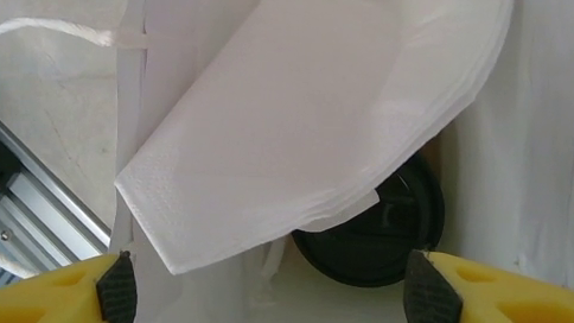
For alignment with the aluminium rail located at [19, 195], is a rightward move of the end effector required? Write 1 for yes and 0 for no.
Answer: 0
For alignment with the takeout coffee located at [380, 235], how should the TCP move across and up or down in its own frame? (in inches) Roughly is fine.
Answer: right 2 inches and down 4 inches
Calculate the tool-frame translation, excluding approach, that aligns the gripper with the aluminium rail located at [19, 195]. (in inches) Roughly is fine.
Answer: left 9 inches and down 8 inches
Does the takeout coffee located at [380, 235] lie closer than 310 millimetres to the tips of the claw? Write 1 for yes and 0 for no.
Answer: 1
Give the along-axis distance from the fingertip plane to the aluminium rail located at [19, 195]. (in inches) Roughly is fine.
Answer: 12 inches
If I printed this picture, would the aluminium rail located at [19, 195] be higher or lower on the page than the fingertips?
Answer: higher
